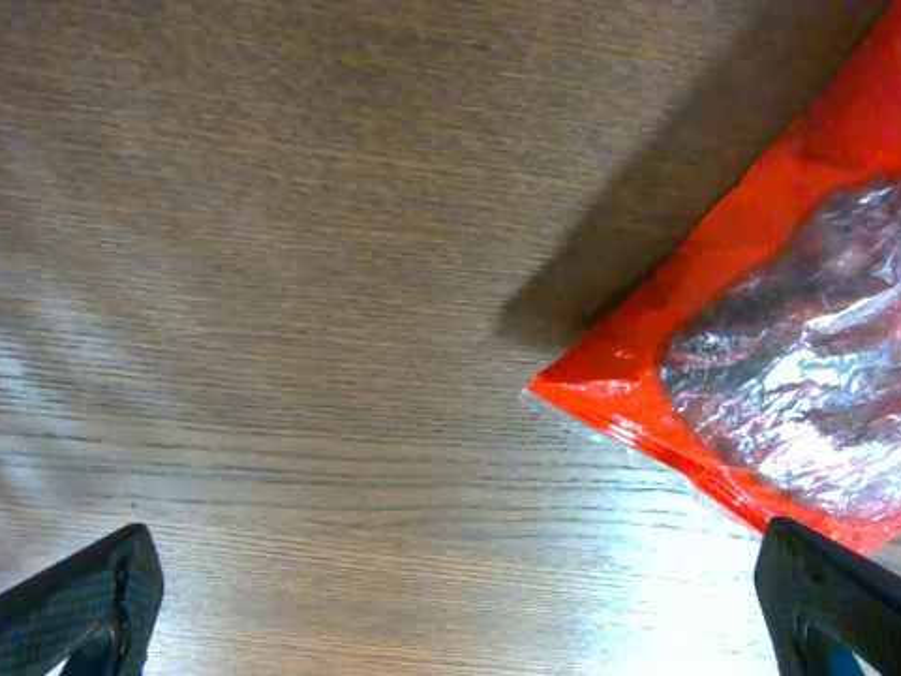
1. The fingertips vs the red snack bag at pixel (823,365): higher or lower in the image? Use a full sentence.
The fingertips are lower in the image.
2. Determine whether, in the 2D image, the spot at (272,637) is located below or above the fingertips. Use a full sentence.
In the 2D image, the spot at (272,637) is below the fingertips.
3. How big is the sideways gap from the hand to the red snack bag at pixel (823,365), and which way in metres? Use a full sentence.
To line the gripper up with the red snack bag at pixel (823,365), it needs to move 0.083 metres right.
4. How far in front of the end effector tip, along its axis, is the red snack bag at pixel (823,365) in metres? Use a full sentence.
In the pointing direction, the distance still to close between the jaws and the red snack bag at pixel (823,365) is 0.051 metres.
